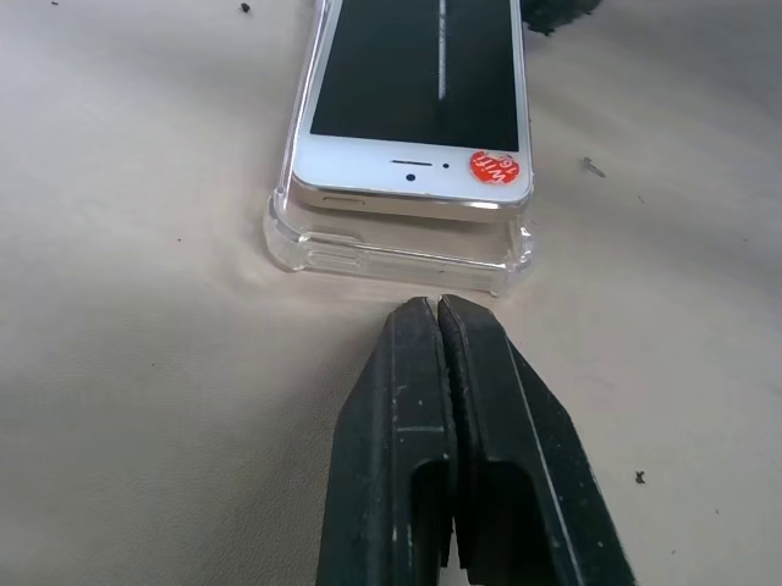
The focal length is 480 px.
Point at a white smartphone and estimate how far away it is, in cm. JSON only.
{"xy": [413, 127], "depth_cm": 11.2}
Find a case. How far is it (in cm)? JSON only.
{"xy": [446, 253], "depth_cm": 10.8}
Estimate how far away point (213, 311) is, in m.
0.11
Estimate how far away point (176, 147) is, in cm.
11.6
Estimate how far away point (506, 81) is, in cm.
12.1
